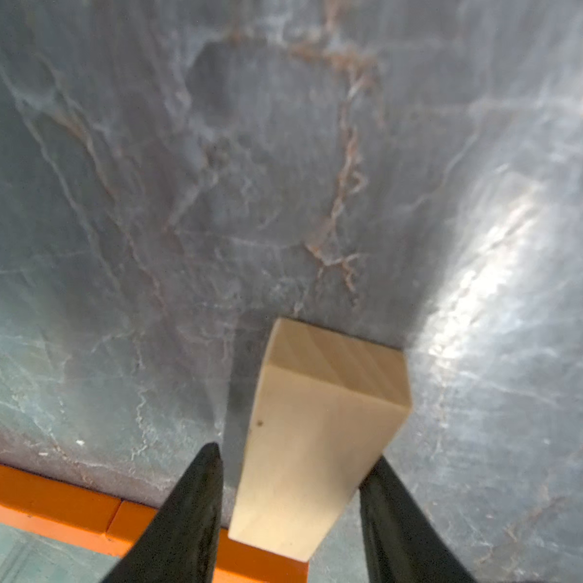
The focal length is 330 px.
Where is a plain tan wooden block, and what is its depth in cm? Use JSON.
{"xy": [334, 403], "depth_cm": 6.9}
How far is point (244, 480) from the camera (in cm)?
9.5
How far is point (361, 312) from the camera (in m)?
0.070
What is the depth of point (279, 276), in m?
0.069
